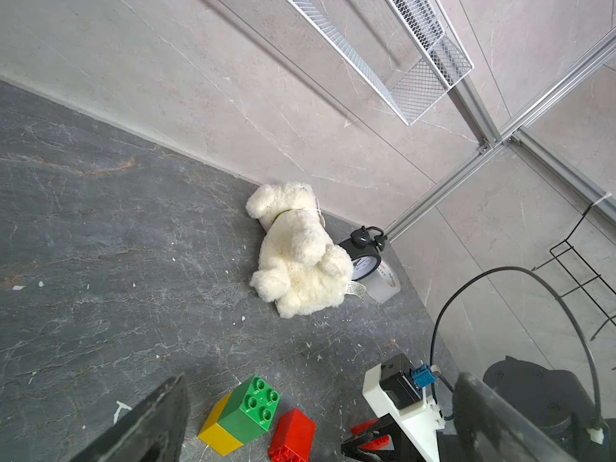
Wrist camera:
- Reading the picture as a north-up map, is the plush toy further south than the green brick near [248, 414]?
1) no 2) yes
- 1)
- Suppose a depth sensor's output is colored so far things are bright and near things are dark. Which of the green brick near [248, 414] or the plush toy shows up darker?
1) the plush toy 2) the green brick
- 2)
